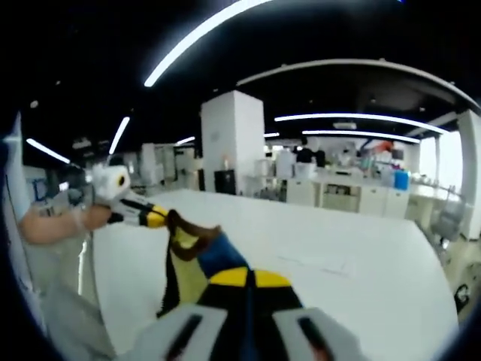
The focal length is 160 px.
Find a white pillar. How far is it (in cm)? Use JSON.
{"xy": [233, 116], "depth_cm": 271.2}
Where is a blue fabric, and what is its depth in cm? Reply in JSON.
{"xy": [221, 256], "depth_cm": 14.1}
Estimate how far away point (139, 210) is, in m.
0.27
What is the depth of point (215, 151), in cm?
306.9
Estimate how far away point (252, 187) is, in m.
3.21
